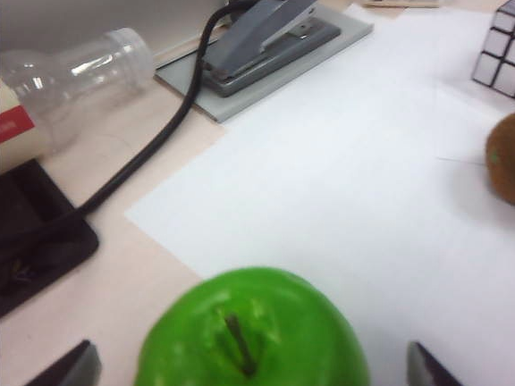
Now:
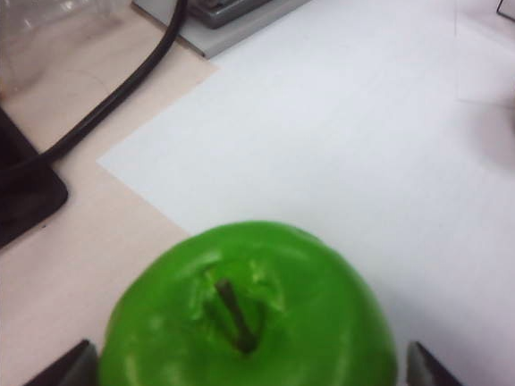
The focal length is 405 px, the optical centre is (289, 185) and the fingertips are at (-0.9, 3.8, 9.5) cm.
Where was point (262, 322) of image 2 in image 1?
[261, 350]
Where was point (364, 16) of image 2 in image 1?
[355, 84]
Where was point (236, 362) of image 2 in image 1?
[240, 382]
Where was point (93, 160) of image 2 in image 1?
[120, 213]
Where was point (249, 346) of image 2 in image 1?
[251, 370]
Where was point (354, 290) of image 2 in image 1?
[334, 324]
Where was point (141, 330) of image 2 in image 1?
[167, 354]
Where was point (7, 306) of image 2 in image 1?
[45, 341]
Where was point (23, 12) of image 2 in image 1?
[64, 87]
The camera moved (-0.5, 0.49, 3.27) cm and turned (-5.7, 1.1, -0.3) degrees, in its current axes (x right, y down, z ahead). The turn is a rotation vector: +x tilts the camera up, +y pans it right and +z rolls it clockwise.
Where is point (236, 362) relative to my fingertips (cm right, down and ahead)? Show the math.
In image 1: (240, 382)
Lens distortion: small
With the camera's turn undone = (240, 382) rotated by (5.7, -1.1, 0.3) degrees = (233, 334)
Parallax in y = 334 - 362 = -28 px
Pixels from centre = 334 - 185 = 149 px
Depth = (focal length * move down - pixels from centre * move ahead) / parallax = (405 * 0.49 - 149 * 3.27) / (-28) = (198.45 - 487.23) / (-28) = -288.78 / (-28) = 10.3 cm
Right of the camera = (x - centre x) * depth / focal length = (236 - 289) * 10.3 / 405 = -1.3 cm
Down from the camera = (y - centre y) * depth / focal length = (362 - 185) * 10.3 / 405 = 4.5 cm
Offset = (right, down, depth) - fingertips = (-1.3, 4.5, 10.3) - (-0.9, 3.8, 9.5) = (-0.4, 0.7, 0.8) cm
Is that point where the fingertips would close? maybe
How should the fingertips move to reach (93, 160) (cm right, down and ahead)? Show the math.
In image 1: (120, 213)
Lens distortion: small
With the camera's turn undone = (120, 213) rotated by (5.7, -1.1, 0.3) degrees = (111, 172)
Parallax in x = 111 - 93 = 18 px
Pixels from centre = 111 - 289 = -178 px
Depth = (focal length * move right - pixels from centre * move ahead) / parallax = (405 * (-0.5) - (-178) * 3.27) / 18 = (-202.5 - (-582.06)) / 18 = 379.56 / 18 = 21.1 cm
Right of the camera = (x - centre x) * depth / focal length = (93 - 289) * 21.1 / 405 = -10.2 cm
Down from the camera = (y - centre y) * depth / focal length = (160 - 185) * 21.1 / 405 = -1.3 cm
Offset = (right, down, depth) - fingertips = (-10.2, -1.3, 21.1) - (-0.9, 3.8, 9.5) = (-9.3, -5.1, 11.6) cm
Is that point where the fingertips would close? no
